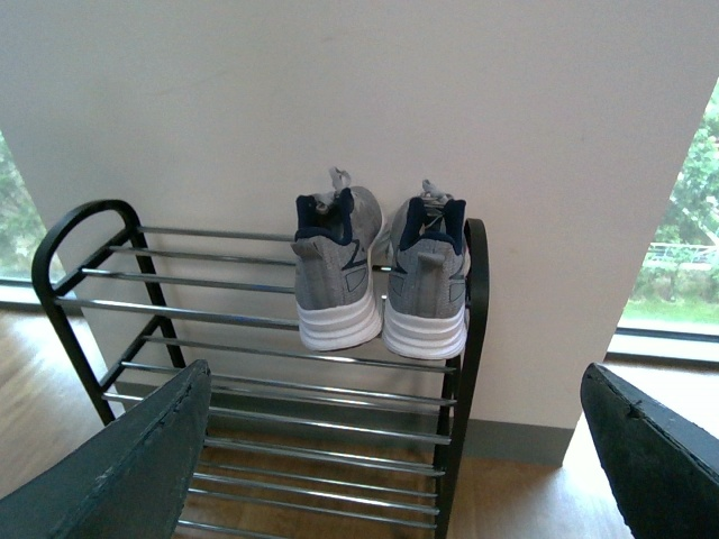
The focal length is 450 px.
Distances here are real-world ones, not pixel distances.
dist the spot at (453, 166) to the spot at (464, 131): 45mm.
distance between the spot at (180, 62) and the spot at (126, 171): 184mm.
sensor-to-spot at (180, 62) distance: 537mm.
3D dist the spot at (527, 122) to the spot at (49, 110): 620mm.
the spot at (453, 166) depth (from camera): 566mm.
farther from lens, the spot at (527, 122) or the spot at (126, 171): The spot at (126, 171).
the spot at (464, 131) distance to camera: 541mm.
the spot at (598, 168) camera range: 547mm.
